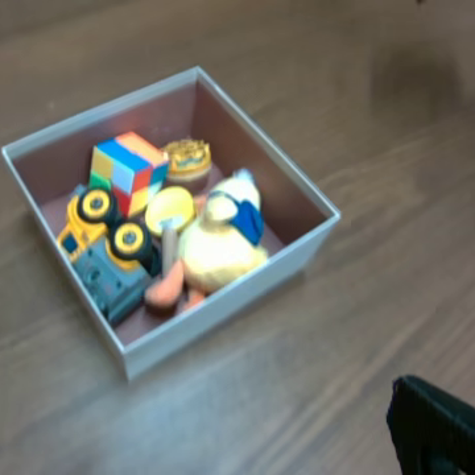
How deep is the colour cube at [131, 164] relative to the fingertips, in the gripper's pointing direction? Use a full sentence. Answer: Ignoring sideways offset, the colour cube at [131, 164] is ahead of the fingertips along the tool axis by 28.8 cm.
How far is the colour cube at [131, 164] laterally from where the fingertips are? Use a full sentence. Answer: The lateral move that lines the hand up with the colour cube at [131, 164] is 4.6 cm to the left.
